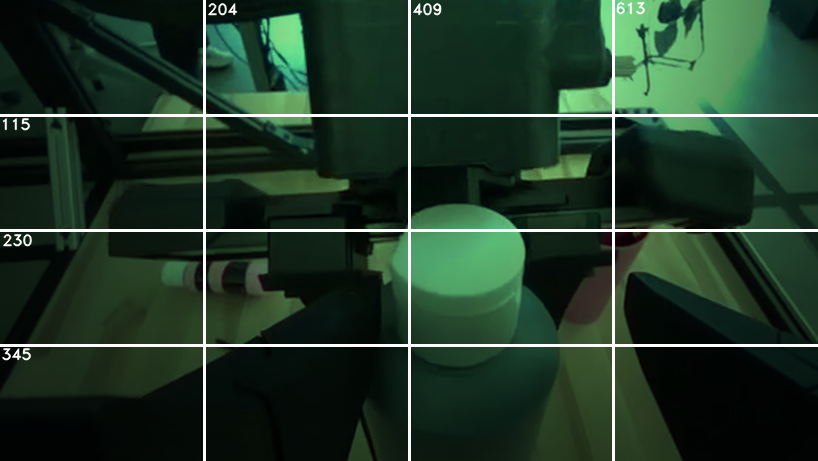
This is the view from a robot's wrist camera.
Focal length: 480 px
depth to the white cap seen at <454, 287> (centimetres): 9
